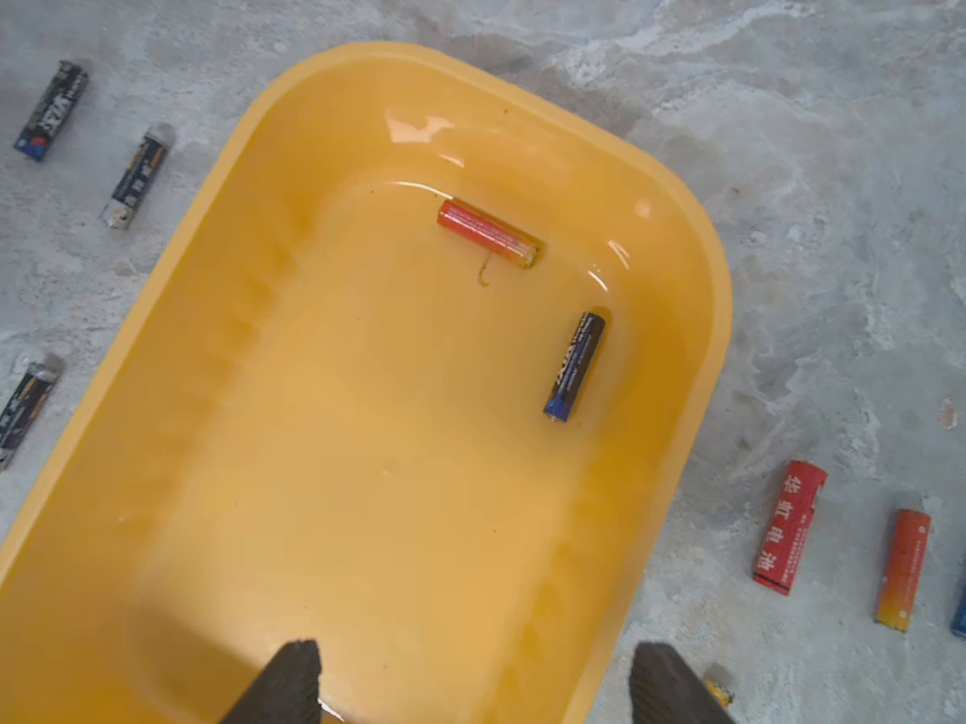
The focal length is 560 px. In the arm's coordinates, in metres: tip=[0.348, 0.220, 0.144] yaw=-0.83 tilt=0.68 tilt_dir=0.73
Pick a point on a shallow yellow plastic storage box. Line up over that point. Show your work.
Shallow yellow plastic storage box: pixel (234, 508)
Going straight down, the gripper lands at: (472, 558)
Error right in the picture ≈ -0.096 m
Error up in the picture ≈ 0.017 m
Picture right, in the arm's axes = (cos(yaw), sin(yaw)) = (cos(-0.83), sin(-0.83)) = (0.675, -0.738)
Picture up, in the arm's axes = (-sin(yaw), cos(yaw)) = (0.738, 0.675)
Move = error right × picture right + error up × picture up = -0.096 × (0.675, -0.738) + 0.017 × (0.738, 0.675) = (-0.052, 0.082) m
Goal = tip + move = (0.348, 0.220) + (-0.052, 0.082) = (0.296, 0.302) m
Length of the move = √((-0.052)² + 0.082²) = 0.097 m
Already lined up (within 0.02 m)? 0.097 ≥ 0.02, so no
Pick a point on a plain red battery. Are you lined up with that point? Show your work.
Plain red battery: pixel (489, 234)
Going straight down, the gripper lands at: (472, 558)
Error right in the picture ≈ 0.005 m
Error up in the picture ≈ 0.121 m
Picture right, in the arm's axes = (cos(yaw), sin(yaw)) = (cos(-0.83), sin(-0.83)) = (0.675, -0.738)
Picture up, in the arm's axes = (-sin(yaw), cos(yaw)) = (0.738, 0.675)
Move = error right × picture right + error up × picture up = 0.005 × (0.675, -0.738) + 0.121 × (0.738, 0.675) = (0.093, 0.078) m
Goal = tip + move = (0.348, 0.220) + (0.093, 0.078) = (0.441, 0.298) m
Length of the move = √(0.093² + 0.078²) = 0.121 m
Lined up (within 0.02 m)? 0.121 ≥ 0.02, so no
